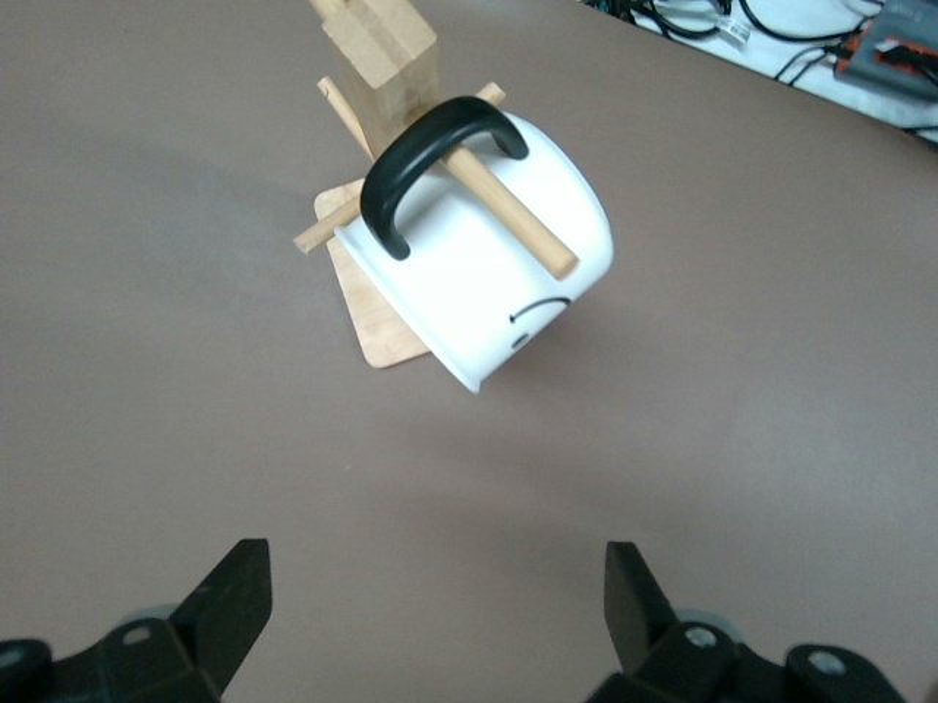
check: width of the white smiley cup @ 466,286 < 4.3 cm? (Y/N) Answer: N
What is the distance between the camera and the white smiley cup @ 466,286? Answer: The camera is 8.4 in from the white smiley cup @ 466,286.
